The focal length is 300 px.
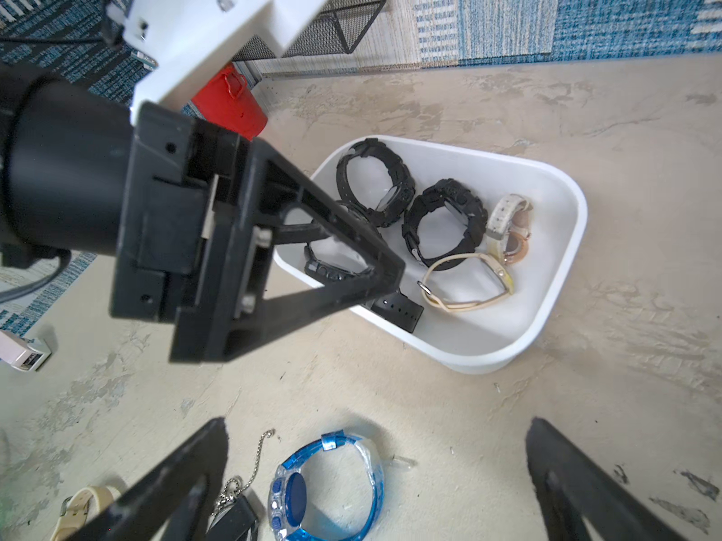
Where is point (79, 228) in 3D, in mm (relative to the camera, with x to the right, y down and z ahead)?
(-98, -14, 111)

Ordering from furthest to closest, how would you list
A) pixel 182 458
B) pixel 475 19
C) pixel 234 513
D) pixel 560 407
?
pixel 475 19, pixel 234 513, pixel 560 407, pixel 182 458

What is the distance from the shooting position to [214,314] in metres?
0.10

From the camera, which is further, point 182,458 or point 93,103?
point 93,103

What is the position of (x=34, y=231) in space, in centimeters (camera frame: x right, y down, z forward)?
(-11.1, -1.2, 10.9)

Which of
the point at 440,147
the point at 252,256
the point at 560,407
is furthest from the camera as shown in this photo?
the point at 440,147

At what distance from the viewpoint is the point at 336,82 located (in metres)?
0.57

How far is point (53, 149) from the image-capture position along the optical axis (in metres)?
0.10

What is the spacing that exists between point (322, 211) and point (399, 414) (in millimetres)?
185

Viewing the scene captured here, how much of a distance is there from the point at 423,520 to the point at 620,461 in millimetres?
129

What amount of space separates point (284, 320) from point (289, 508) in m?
0.16

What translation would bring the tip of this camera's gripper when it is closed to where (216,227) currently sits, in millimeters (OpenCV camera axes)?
(-51, -62, 2)

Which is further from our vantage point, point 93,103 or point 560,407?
point 560,407

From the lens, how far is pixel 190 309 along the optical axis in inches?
4.00

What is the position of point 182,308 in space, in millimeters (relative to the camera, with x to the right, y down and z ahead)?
(-57, 11, 102)

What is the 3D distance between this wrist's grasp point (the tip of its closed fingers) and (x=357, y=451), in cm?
16.4

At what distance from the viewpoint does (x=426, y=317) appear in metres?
0.27

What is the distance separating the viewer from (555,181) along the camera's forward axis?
222 millimetres

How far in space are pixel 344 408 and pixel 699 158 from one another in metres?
0.38

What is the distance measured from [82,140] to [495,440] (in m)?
0.26

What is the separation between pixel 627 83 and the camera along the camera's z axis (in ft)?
1.07

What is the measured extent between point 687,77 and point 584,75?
96 mm

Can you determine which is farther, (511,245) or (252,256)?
(511,245)

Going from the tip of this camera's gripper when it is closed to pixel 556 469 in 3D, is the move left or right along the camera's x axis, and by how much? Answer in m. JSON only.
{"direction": "right", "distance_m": 0.046}

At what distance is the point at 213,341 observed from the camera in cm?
10.4

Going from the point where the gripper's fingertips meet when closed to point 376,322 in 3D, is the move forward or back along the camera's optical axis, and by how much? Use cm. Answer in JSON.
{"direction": "forward", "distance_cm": 11.6}

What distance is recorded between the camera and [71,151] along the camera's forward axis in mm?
104
